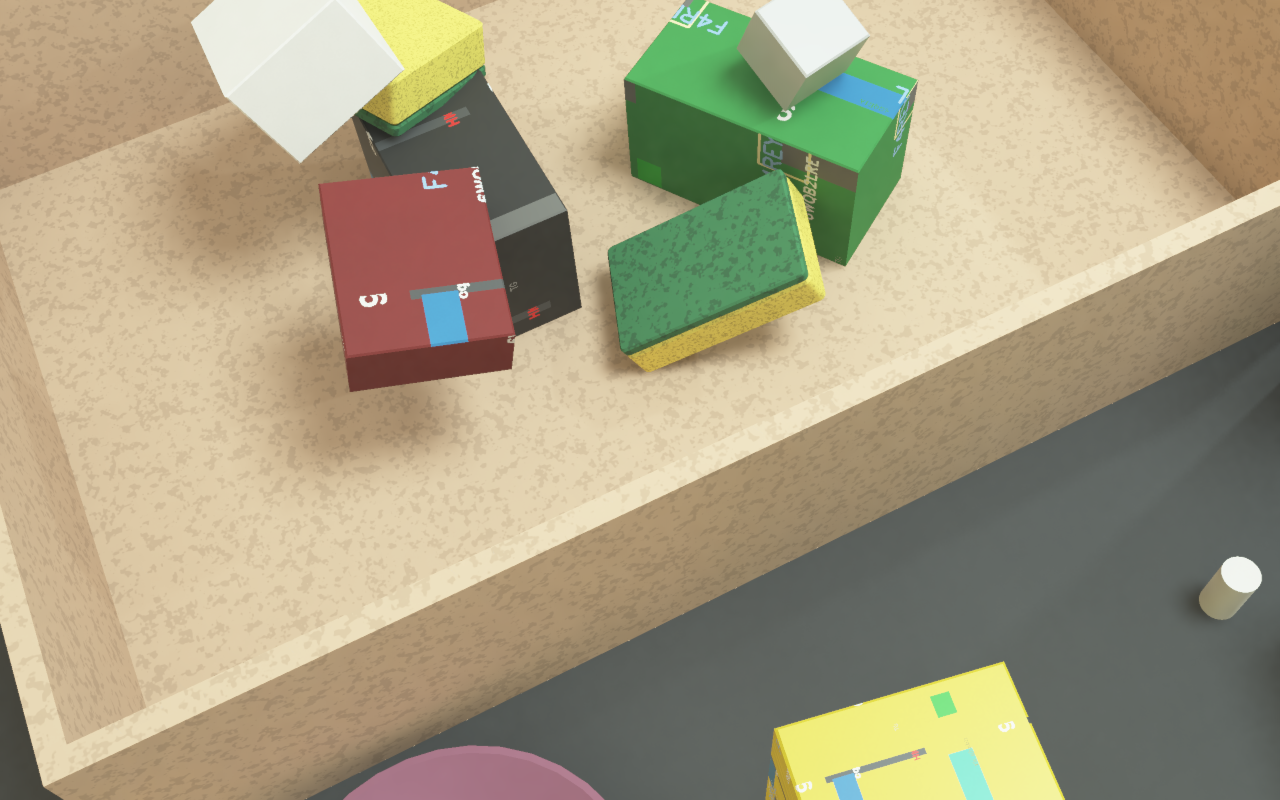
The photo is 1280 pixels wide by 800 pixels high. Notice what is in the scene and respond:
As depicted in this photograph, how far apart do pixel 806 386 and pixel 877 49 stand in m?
0.227

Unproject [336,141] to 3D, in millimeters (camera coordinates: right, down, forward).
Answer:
(-167, -142, 741)

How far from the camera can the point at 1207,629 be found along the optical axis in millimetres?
578

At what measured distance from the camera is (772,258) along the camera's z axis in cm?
61.1

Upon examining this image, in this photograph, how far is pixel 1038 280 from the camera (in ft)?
2.203

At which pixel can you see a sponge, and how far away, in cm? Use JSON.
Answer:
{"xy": [714, 272], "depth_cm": 62.5}

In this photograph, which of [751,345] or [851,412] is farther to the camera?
[751,345]

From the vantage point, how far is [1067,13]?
2.481 ft

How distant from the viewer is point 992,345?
520mm

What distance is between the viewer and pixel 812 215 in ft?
2.171

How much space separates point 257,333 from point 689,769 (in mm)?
307

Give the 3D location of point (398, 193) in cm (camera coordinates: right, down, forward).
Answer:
(-10.3, -8.8, 57.3)

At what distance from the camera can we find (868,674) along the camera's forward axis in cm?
57.5

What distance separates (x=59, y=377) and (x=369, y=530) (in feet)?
0.611

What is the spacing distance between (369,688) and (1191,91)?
19.71 inches

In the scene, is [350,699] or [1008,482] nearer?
[350,699]

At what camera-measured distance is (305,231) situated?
710 millimetres

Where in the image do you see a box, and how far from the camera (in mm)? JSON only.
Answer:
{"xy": [416, 278], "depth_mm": 555}
